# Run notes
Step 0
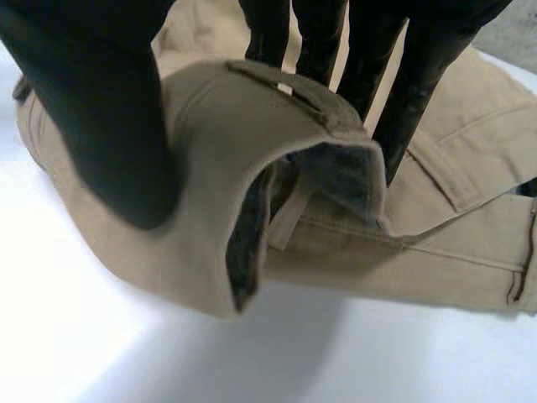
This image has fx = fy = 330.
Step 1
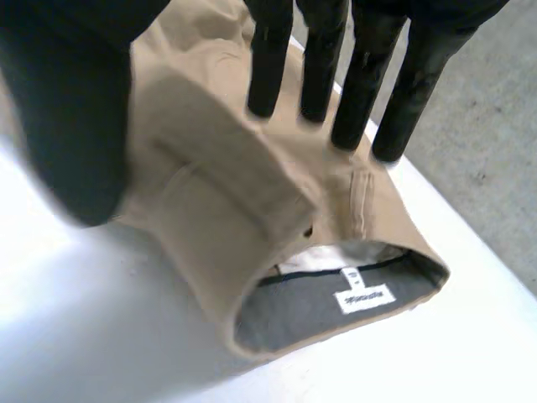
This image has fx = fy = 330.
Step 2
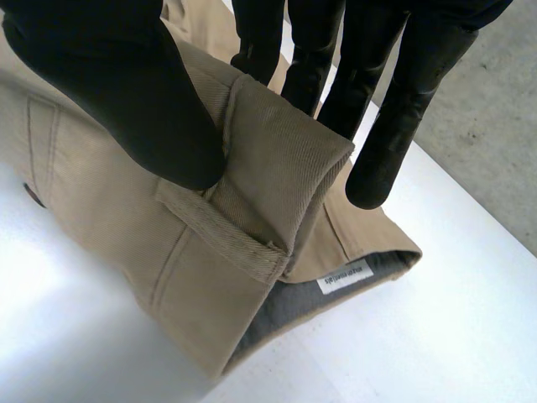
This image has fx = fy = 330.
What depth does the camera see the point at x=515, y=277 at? Estimated at 47.0 centimeters.
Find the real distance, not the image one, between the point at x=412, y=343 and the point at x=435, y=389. roughly 3.5 centimeters
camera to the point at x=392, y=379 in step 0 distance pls 16.6 centimeters from the camera.
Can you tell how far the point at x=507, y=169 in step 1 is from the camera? It's 57.8 centimeters away.
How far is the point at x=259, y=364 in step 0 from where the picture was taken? Roughly 16.1 centimeters.
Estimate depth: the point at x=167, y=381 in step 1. The point at x=167, y=381 in step 1 sits about 16.3 centimeters away.
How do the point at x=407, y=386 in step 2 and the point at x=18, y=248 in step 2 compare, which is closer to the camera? The point at x=18, y=248 in step 2, it seems.
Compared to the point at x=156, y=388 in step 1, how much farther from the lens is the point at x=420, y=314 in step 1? By about 14.7 centimeters.
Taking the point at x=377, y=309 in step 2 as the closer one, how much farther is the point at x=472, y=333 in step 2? Estimated 4.5 centimeters.
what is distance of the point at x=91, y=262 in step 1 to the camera 18.7 centimeters from the camera.
